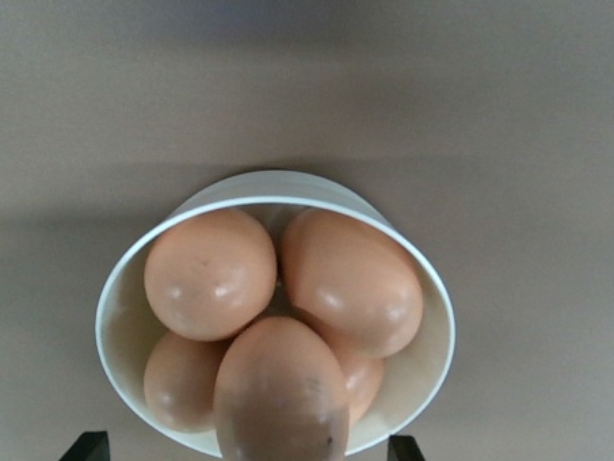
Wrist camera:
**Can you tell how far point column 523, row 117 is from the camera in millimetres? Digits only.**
187

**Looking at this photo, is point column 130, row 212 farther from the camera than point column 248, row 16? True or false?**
true

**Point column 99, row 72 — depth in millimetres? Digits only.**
173

